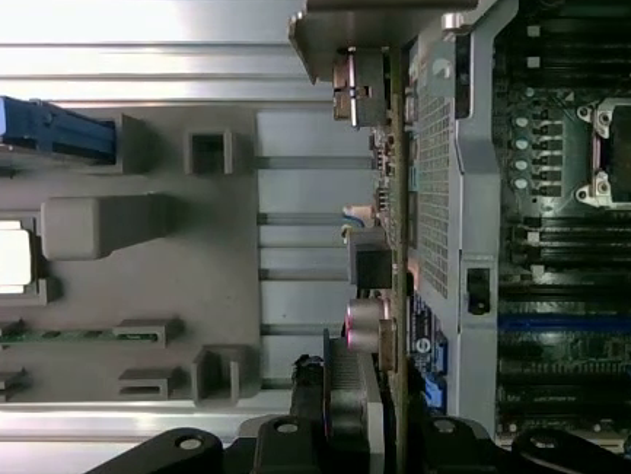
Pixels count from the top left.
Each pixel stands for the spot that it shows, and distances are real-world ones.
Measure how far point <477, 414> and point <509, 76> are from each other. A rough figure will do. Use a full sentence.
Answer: Going straight from point <477, 414> to point <509, 76> covers 9 in.
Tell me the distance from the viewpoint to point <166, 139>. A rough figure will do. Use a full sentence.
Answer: In this image, the depth of point <166, 139> is roughly 16 in.
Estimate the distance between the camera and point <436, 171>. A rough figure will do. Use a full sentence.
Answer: The distance between the lens and point <436, 171> is 11 in.
